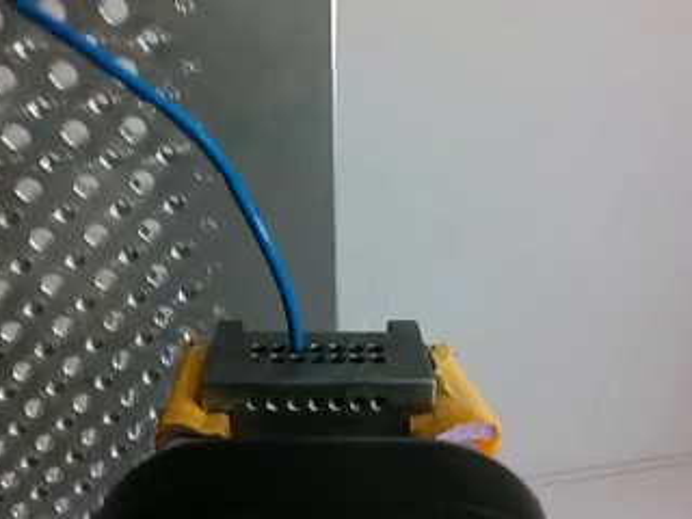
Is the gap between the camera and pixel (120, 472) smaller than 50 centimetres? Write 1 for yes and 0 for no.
1
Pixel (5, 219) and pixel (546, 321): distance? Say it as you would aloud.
One hundred one centimetres
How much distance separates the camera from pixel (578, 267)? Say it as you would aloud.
One hundred eight centimetres
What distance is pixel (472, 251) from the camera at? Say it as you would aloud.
One hundred centimetres
